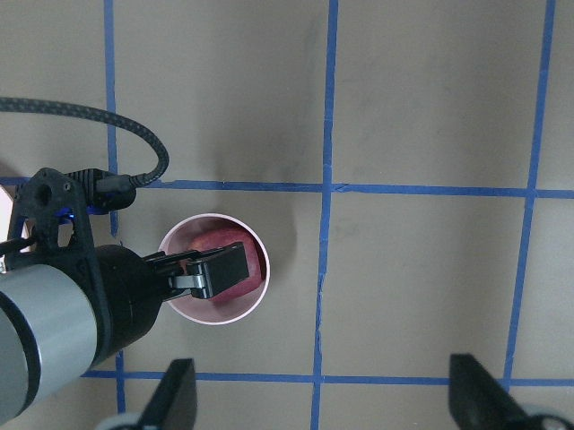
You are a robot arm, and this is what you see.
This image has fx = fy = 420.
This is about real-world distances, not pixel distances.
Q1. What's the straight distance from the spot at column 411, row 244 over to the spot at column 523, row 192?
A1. My estimate is 14 cm.

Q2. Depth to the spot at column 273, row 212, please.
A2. The depth is 48 cm.

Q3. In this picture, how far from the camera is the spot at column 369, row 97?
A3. I'd estimate 46 cm.

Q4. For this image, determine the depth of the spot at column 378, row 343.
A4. Around 51 cm.

